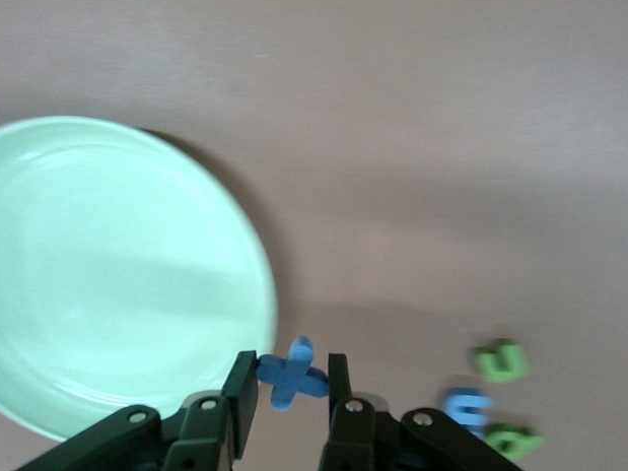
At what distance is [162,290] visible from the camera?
0.778 feet

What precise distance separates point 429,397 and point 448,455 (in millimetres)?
176

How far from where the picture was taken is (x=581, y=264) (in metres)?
0.229

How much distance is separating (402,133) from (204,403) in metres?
0.164

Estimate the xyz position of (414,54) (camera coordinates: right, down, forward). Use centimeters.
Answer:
(5.2, -9.4, 20.4)

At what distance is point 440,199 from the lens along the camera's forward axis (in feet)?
0.729

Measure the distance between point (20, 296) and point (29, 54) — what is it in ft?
0.465

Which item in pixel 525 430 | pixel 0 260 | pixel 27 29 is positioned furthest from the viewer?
pixel 525 430

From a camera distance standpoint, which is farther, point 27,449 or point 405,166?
point 27,449

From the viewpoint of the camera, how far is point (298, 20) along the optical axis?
0.663ft

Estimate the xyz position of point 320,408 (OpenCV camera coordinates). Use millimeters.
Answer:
(4, 115, 260)

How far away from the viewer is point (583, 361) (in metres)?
0.246

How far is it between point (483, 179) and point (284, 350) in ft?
0.515

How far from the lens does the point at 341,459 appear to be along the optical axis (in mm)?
86

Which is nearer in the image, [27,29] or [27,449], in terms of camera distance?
[27,29]

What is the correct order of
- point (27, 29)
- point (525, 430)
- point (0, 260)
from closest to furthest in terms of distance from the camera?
1. point (27, 29)
2. point (0, 260)
3. point (525, 430)

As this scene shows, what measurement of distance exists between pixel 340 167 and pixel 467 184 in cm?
7.2

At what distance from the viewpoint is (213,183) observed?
19.4cm

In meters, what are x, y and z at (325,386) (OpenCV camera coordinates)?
(0.004, 0.058, 0.151)

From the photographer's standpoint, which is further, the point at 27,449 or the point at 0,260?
the point at 27,449

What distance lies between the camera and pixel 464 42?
0.661 ft

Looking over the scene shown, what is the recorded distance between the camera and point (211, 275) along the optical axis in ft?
0.762

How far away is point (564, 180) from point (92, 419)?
0.322 m
